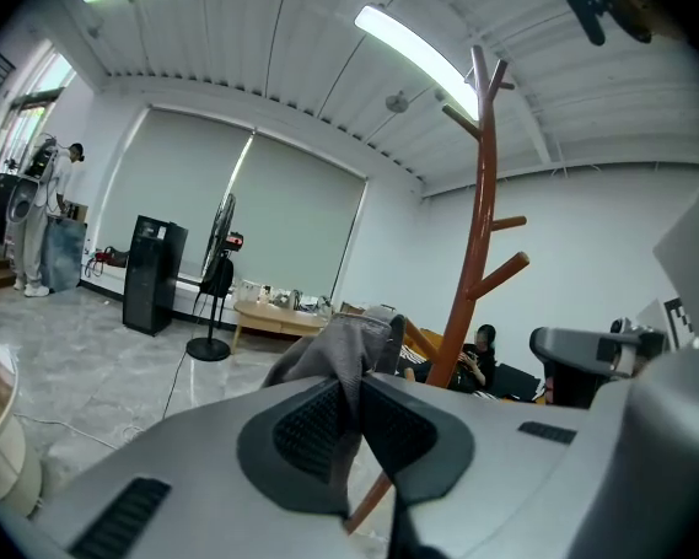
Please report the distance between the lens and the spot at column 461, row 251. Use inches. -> Close to 87.3 in.
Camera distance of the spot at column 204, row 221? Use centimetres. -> Approximately 189.4 cm.
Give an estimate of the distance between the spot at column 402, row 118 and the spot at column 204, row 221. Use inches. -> It's about 103.8 in.
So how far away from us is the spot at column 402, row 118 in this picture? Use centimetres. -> Around 169.8 cm.
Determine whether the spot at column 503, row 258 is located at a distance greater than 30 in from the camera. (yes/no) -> Yes.
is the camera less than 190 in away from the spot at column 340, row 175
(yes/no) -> Yes.
